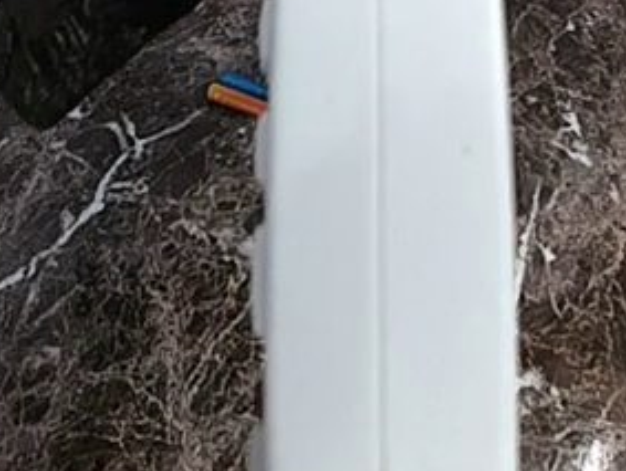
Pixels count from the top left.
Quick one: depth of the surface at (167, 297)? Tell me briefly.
The surface at (167, 297) is at a depth of 361 millimetres.
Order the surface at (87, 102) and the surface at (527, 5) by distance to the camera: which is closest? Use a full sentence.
From the camera's viewpoint, the closer of the surface at (87, 102) and the surface at (527, 5) is the surface at (87, 102).
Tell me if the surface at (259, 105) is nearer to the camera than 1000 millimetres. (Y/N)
Y
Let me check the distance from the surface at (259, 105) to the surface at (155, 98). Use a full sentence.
A string stretched from the surface at (259, 105) to the surface at (155, 98) would measure 62 millimetres.
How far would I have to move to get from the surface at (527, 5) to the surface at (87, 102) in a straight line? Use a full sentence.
Measured point to point, the surface at (527, 5) and the surface at (87, 102) are 308 millimetres apart.
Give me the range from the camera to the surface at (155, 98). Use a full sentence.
The camera sees the surface at (155, 98) at a depth of 430 millimetres.
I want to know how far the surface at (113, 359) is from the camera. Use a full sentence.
Relative to the camera, the surface at (113, 359) sits at a depth of 340 millimetres.
